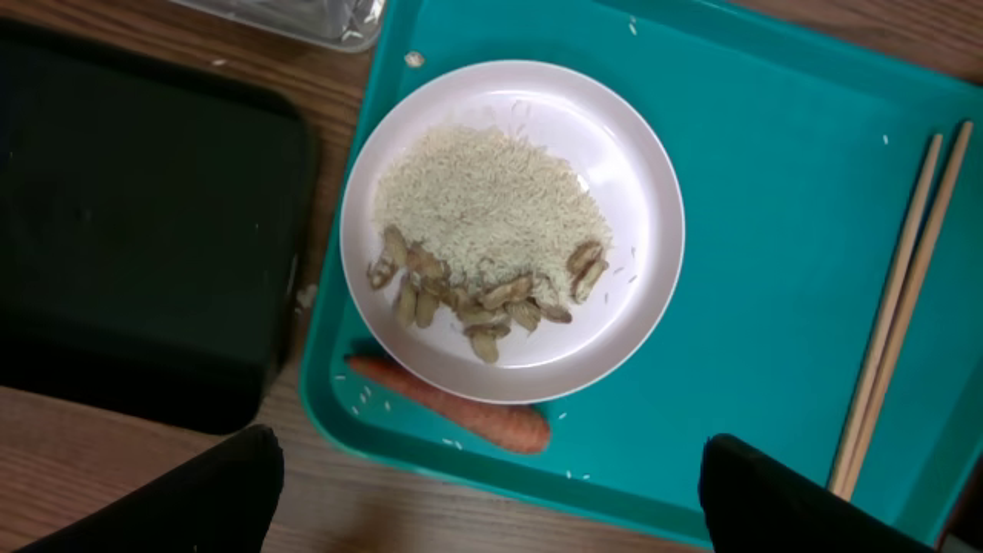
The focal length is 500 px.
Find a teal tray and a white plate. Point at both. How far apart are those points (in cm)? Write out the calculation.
Teal tray: at (793, 117), depth: about 27.8 cm
White plate: at (533, 99), depth: about 27.0 cm
Offset across the image: about 14.7 cm
Depth offset = 27.8 - 27.0 = 0.8 cm
Total distance = sqrt(offset across the image^2 + depth offset^2) = sqrt(14.7^2 + 0.8^2) = 14.7 cm
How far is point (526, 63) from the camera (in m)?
0.255
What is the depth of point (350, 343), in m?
0.302
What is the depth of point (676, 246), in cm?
28.1
